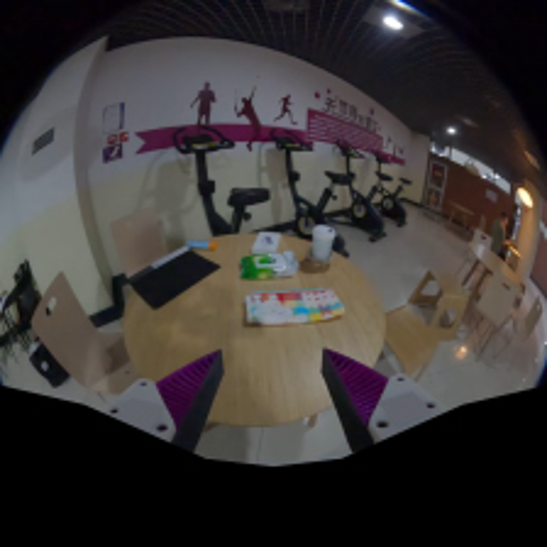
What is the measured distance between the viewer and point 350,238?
3.19m

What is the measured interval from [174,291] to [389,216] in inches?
185.30

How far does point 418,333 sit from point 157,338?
1.25 meters

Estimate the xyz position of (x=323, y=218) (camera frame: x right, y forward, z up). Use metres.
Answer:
(0.552, 2.280, 0.601)

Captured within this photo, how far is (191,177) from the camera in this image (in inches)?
77.36

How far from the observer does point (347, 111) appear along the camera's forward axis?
2.75 metres

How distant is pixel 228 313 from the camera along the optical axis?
24.52 inches

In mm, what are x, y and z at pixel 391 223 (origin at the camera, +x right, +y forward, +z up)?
(2532, 4002, 1057)

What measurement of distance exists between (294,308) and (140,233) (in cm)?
133.8

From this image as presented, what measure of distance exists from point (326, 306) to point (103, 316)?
197.0cm

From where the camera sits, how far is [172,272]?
2.522ft

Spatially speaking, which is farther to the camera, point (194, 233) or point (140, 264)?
point (194, 233)

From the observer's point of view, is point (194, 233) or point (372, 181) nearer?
point (194, 233)

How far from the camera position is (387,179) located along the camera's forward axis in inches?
104.98

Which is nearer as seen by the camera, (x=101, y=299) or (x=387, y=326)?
(x=387, y=326)

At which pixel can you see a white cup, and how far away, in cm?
(323, 242), 79.5 cm

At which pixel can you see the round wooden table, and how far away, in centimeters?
(208, 343), 52.7 centimeters

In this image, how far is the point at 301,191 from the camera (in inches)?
120.31

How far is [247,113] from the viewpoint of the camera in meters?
1.90

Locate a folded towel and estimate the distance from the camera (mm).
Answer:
[294,308], 631 mm
